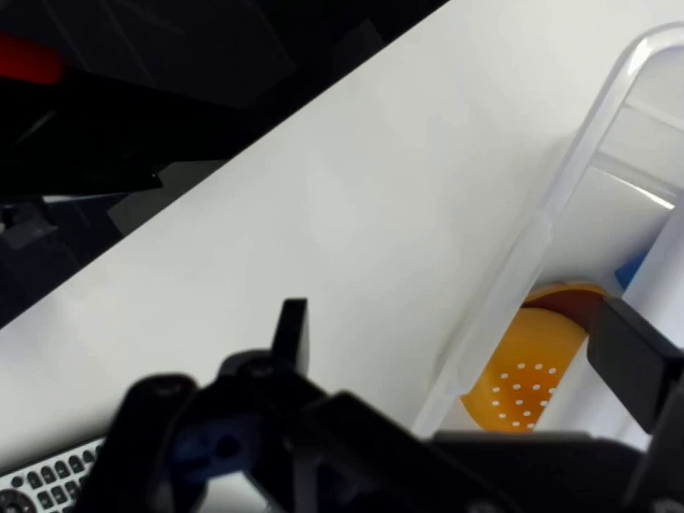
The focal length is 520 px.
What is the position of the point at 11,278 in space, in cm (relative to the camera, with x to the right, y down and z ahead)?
(-73.4, 4.8, 117.3)

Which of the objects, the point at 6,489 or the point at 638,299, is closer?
the point at 638,299

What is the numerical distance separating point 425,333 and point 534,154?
0.110 meters

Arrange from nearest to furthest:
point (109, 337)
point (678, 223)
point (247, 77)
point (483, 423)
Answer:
point (678, 223)
point (483, 423)
point (109, 337)
point (247, 77)

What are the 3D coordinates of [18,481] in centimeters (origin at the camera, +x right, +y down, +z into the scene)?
(-18.8, 13.1, 30.7)

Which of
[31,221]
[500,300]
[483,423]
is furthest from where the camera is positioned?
[483,423]

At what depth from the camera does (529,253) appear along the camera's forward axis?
16.3 centimetres

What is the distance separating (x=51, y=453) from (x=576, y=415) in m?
0.290

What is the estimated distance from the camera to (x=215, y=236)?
292 mm

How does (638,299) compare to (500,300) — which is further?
(500,300)

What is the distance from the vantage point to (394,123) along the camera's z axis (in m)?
0.271

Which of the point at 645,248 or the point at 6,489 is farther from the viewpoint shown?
the point at 6,489

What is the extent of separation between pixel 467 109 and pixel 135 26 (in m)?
0.920

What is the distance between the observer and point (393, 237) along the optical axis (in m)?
0.280

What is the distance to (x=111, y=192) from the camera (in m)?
0.294

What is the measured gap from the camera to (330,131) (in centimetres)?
27.7

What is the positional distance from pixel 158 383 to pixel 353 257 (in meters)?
0.184

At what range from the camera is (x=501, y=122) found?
0.867 feet

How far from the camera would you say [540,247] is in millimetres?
162

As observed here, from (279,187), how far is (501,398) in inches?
6.19

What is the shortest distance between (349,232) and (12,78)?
0.194 meters

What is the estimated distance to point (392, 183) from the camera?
0.905 feet

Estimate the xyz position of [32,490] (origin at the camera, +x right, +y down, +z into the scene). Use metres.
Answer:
(-0.180, 0.136, 0.306)
